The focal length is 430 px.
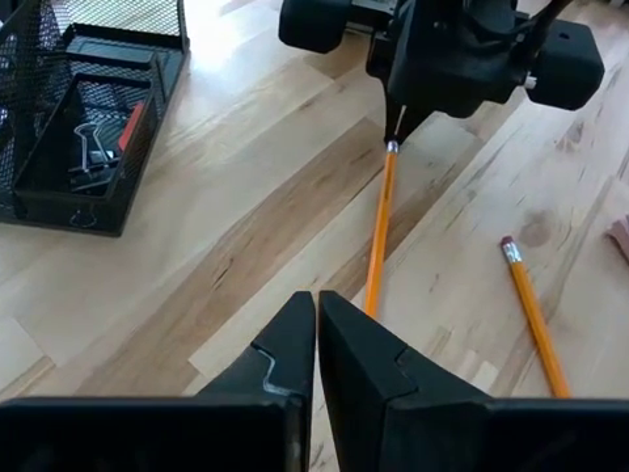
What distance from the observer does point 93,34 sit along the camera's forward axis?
0.355 metres

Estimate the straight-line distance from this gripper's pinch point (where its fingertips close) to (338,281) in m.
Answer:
0.156

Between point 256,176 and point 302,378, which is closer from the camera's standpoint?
point 302,378

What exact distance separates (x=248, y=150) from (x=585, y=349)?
0.832ft

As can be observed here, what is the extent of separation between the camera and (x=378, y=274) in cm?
26.8

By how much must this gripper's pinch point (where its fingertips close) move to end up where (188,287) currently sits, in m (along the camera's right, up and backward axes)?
(-0.078, -0.011, -0.139)

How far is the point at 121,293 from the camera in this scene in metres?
0.241

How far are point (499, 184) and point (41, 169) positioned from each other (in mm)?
317

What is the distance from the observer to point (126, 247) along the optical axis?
0.256m

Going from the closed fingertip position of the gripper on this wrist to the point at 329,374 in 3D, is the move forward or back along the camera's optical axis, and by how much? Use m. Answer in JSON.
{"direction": "back", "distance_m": 0.022}

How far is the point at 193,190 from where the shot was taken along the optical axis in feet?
0.938

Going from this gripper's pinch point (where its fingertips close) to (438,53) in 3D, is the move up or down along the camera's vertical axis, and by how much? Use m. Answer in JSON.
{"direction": "up", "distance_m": 0.114}

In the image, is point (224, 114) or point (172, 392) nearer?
point (172, 392)

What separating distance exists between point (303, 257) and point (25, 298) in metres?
0.165

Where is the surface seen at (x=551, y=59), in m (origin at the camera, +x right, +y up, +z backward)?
(0.114, 0.085, -0.213)

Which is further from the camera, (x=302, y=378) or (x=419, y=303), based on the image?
(x=419, y=303)

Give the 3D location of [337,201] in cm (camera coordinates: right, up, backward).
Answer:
(1.5, 2.4, -29.9)

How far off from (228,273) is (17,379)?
4.90 inches

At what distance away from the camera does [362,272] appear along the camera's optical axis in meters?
0.271

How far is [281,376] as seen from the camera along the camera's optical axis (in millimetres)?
63

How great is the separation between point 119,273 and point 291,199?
121 millimetres

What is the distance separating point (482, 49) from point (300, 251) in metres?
0.151

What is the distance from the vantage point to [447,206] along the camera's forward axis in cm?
31.0

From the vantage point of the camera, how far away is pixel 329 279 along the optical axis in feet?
0.867

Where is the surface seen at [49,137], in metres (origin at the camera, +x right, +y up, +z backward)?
(-0.166, 0.062, -0.254)

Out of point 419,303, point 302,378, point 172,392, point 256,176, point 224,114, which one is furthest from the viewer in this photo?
point 224,114

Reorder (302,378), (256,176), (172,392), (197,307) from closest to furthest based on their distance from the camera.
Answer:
(302,378), (172,392), (197,307), (256,176)
